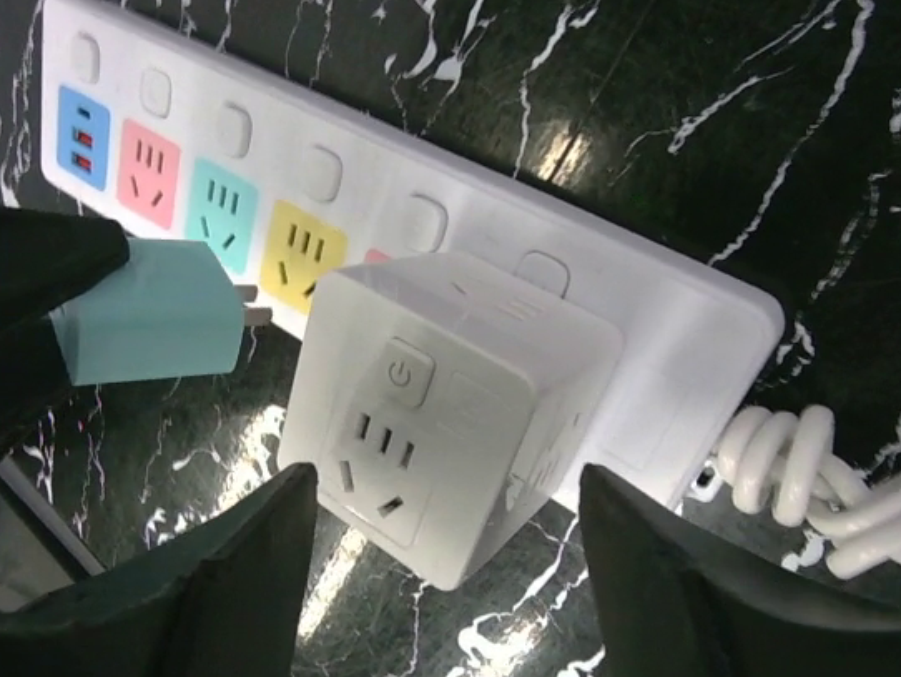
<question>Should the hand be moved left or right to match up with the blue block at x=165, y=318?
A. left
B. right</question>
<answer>A.</answer>
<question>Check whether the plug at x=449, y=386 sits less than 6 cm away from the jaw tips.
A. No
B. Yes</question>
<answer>B.</answer>
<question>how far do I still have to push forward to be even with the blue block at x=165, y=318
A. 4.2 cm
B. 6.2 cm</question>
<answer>A.</answer>
